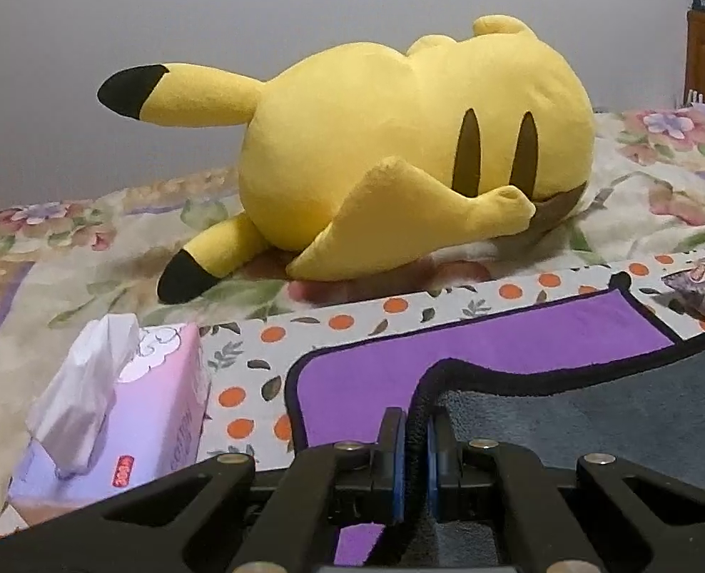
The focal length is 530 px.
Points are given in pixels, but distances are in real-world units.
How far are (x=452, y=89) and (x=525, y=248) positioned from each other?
0.188 meters

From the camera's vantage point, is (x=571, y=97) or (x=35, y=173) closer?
(x=571, y=97)

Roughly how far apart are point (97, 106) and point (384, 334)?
1.388 m

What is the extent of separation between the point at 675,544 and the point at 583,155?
52.1 centimetres

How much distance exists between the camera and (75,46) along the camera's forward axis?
1292 millimetres

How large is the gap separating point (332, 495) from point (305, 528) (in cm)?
1.9

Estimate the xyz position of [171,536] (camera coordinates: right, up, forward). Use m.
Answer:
(-0.027, -0.036, 0.068)

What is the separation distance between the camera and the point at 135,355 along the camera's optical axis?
324 millimetres

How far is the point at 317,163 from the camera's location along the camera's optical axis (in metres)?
0.466

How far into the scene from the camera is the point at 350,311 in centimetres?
44.8

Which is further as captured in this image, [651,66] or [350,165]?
[651,66]

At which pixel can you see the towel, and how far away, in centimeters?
(663, 417), 18.1 centimeters

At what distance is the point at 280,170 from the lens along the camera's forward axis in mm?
478

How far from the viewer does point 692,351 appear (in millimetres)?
191

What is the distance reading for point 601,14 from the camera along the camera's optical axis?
1.416 m

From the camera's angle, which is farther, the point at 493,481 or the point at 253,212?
the point at 253,212

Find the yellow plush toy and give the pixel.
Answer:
(415, 158)

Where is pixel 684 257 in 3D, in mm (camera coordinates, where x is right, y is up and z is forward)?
(336, 32, 465)

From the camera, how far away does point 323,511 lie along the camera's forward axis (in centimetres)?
7.9

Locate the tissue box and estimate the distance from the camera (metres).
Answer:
[128,407], 0.280 metres
